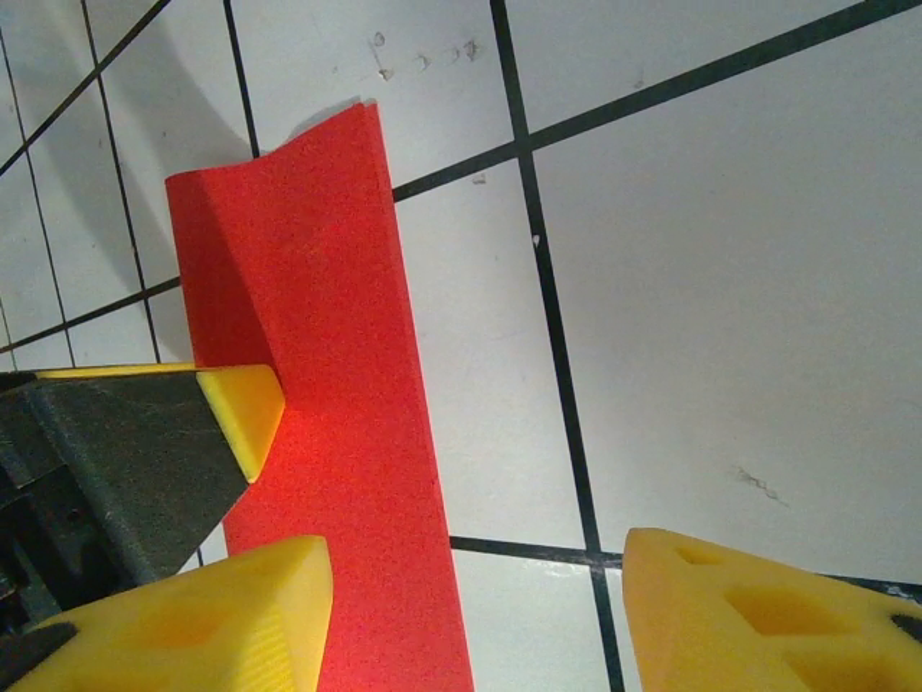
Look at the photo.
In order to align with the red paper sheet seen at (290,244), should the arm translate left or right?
left
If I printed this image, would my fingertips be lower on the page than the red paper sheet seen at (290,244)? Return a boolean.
true
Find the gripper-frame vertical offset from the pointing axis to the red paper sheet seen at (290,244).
2.1 centimeters up
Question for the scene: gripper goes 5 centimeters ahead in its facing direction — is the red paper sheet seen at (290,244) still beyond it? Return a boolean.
true
